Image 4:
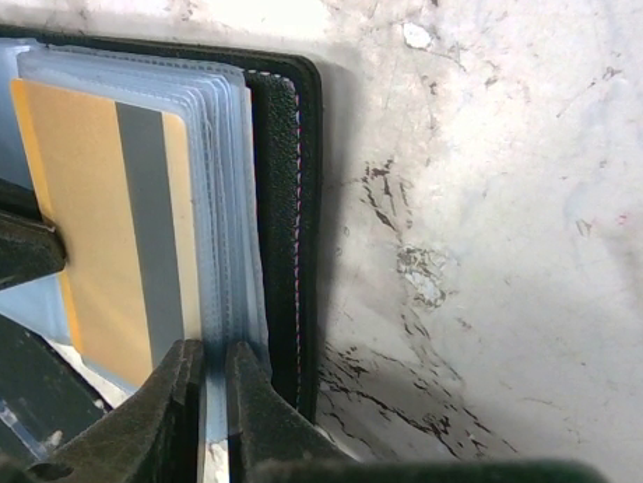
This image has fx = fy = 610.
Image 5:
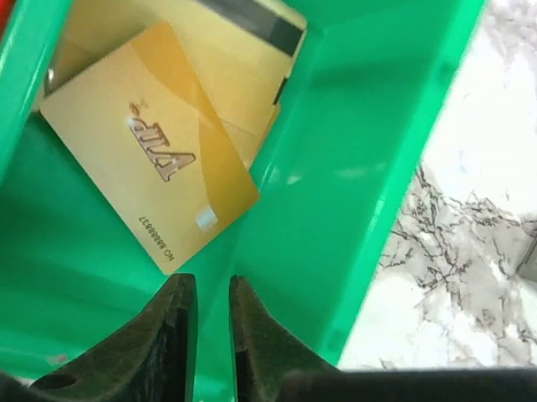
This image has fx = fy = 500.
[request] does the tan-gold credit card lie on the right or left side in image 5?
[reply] left
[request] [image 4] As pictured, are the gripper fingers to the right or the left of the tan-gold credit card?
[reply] right
